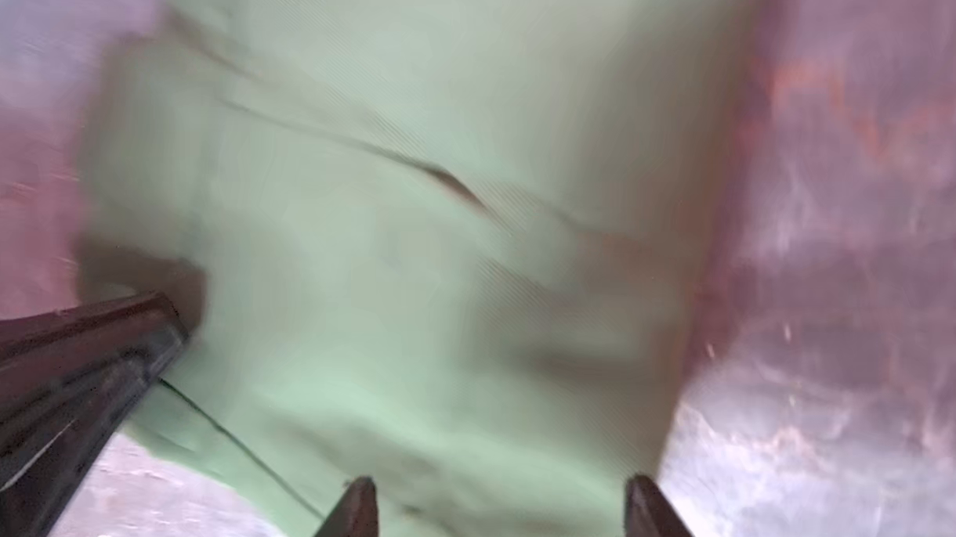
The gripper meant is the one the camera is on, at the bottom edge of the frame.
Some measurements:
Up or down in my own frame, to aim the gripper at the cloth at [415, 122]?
Up

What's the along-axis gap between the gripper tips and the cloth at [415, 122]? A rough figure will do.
7cm

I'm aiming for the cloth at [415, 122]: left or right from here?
Left

